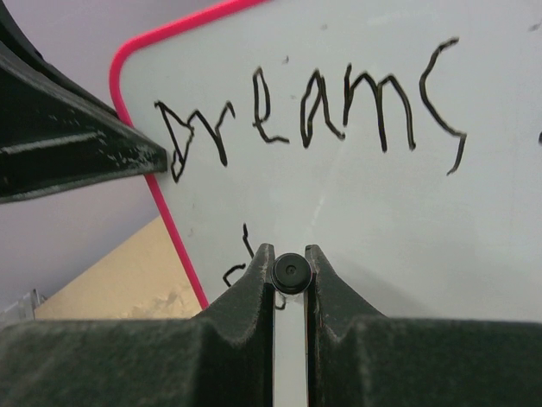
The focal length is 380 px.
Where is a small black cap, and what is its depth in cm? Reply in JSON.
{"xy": [292, 268], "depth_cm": 11.6}
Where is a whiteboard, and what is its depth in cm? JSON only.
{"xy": [497, 231], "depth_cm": 17.9}
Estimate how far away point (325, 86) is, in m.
0.174
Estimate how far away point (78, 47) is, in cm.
48.6
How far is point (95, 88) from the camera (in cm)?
51.3
